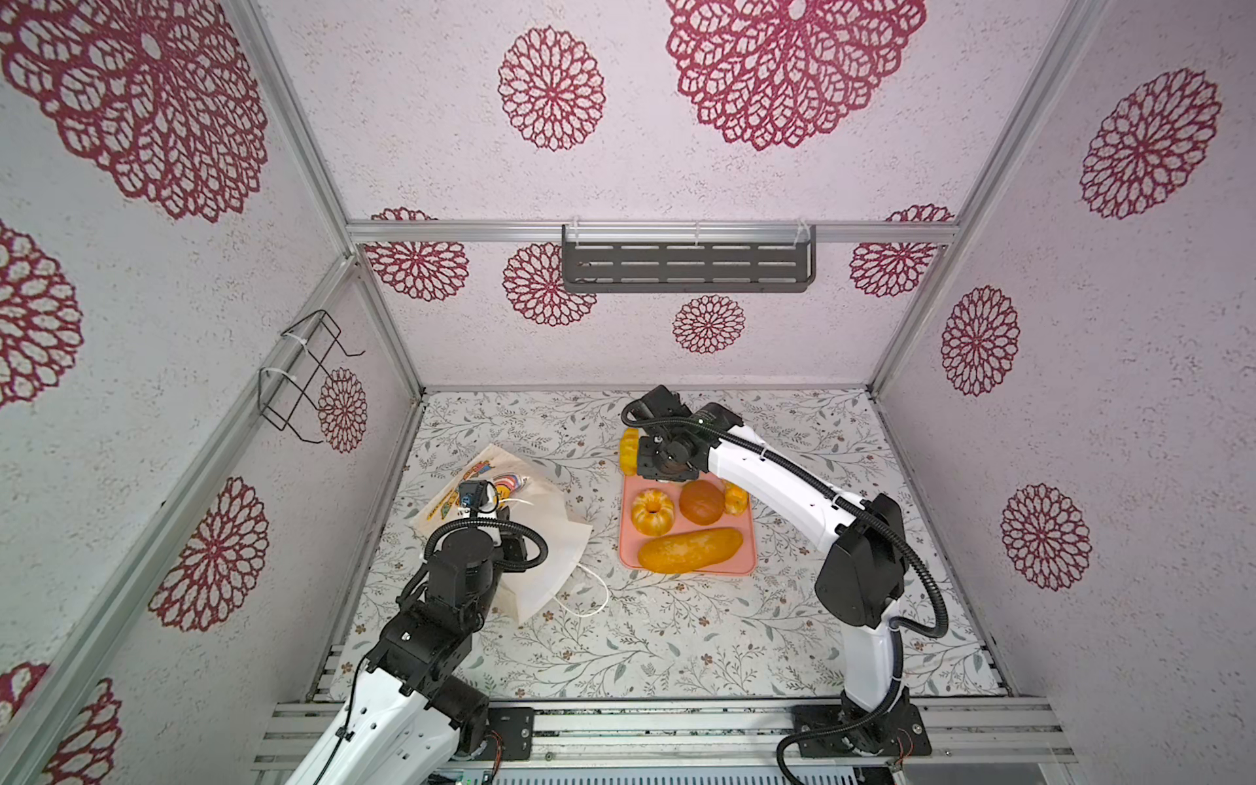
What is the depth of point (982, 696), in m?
0.800
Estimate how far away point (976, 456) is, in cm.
95.4
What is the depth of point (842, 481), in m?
1.067
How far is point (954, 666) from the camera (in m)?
0.823
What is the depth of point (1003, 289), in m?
0.879
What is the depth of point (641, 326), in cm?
114.6
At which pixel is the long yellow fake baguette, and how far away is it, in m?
(678, 553), 0.896 m
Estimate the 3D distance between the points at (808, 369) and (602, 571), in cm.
74.3
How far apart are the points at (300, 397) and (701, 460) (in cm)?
64.2
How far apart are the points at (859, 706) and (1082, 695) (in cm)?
38.6
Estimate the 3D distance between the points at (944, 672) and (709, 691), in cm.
40.0
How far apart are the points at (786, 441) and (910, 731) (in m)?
0.591
